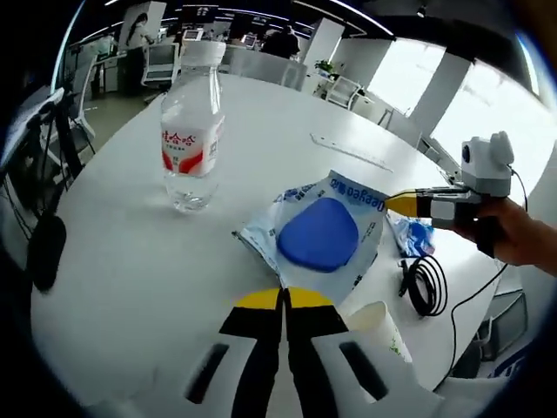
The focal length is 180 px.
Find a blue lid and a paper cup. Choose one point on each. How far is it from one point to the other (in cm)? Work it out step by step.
Blue lid: at (319, 239), depth: about 19.2 cm
Paper cup: at (372, 320), depth: about 12.6 cm
Difference in the image plane: about 7.5 cm
Depth difference = 19.2 - 12.6 = 6.6 cm
Straight-line distance = sqrt(difference in the image plane^2 + depth difference^2) = sqrt(7.5^2 + 6.6^2) = 10.0 cm
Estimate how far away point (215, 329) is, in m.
0.13
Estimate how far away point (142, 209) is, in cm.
17.2
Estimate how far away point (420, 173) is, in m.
0.67
